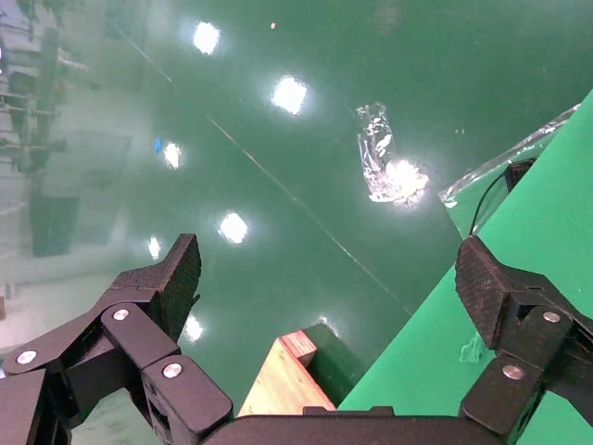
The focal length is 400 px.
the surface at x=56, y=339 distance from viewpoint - 0.098m
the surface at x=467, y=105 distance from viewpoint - 0.307m
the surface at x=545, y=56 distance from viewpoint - 0.266m
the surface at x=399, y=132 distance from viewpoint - 0.355m
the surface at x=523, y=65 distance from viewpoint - 0.276m
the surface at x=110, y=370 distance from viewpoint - 0.101m
